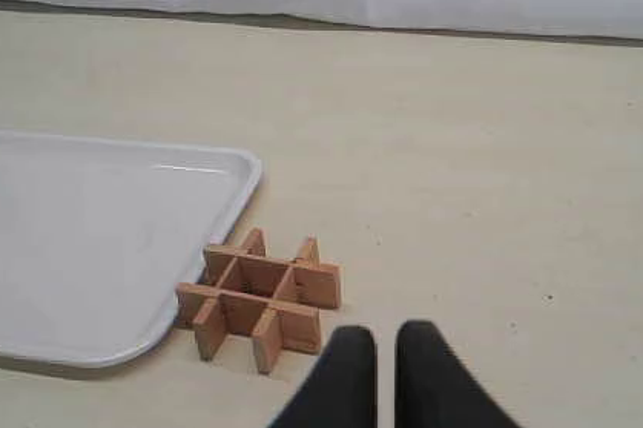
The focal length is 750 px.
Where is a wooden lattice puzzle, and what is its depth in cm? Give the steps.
Location: (257, 295)
Endpoints: (177, 287), (318, 310)
Apparent size = √((318 - 177)² + (310 - 287)²) = 143 px
Physical size ≈ 7.4 cm
Depth = focal length · physical size / apparent size = 750 · 7.4 / 143 = 38.8 cm
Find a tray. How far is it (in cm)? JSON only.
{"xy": [36, 247], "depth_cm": 43.6}
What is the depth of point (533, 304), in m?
0.378
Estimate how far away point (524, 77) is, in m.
0.577
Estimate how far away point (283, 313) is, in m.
0.359
